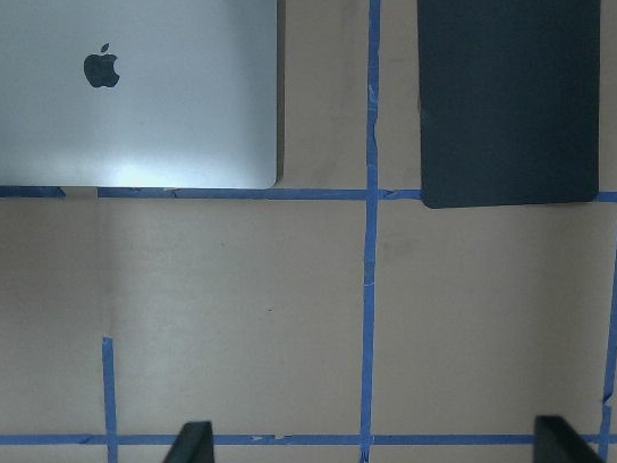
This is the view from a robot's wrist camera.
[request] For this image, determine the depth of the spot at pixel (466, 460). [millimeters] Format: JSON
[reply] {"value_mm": 516}
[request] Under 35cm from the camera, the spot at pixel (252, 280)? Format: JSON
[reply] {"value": false}
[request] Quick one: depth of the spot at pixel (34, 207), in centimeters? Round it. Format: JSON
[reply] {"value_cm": 49}
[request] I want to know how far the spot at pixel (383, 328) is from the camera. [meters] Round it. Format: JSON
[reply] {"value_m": 0.50}
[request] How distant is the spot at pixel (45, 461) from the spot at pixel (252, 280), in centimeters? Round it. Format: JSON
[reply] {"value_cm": 27}
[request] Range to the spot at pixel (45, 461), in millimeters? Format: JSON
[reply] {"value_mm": 522}
